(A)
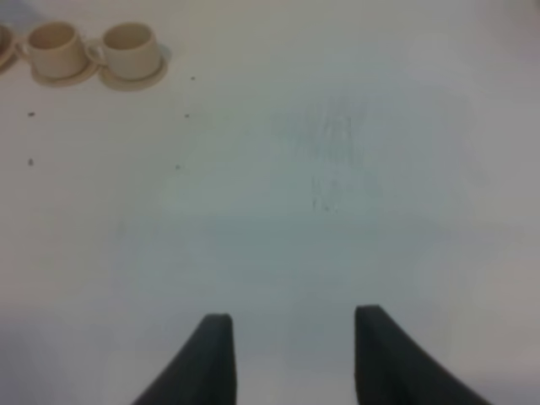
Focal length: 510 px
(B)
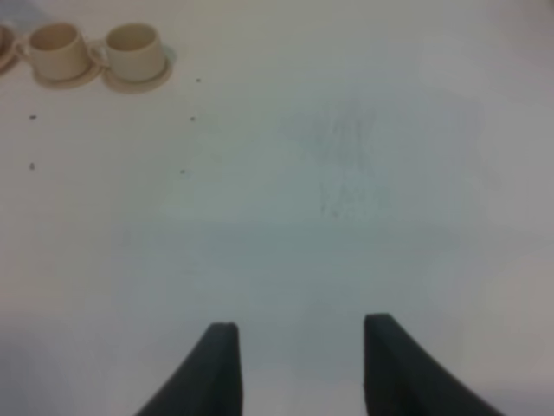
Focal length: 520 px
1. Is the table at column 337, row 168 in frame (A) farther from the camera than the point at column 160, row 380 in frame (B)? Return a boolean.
True
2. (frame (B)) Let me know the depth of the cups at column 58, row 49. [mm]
493 millimeters
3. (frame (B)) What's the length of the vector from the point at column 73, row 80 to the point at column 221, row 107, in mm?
155 millimeters
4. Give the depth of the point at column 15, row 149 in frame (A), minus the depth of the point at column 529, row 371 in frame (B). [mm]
360 millimeters
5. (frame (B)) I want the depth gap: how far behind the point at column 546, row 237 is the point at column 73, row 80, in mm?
140 millimeters
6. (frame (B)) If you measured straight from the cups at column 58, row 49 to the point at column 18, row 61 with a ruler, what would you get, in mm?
89 millimeters
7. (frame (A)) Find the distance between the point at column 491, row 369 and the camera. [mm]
111 millimeters
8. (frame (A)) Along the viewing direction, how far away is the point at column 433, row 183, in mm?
418 millimeters
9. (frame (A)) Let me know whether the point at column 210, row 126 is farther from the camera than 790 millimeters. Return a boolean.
False
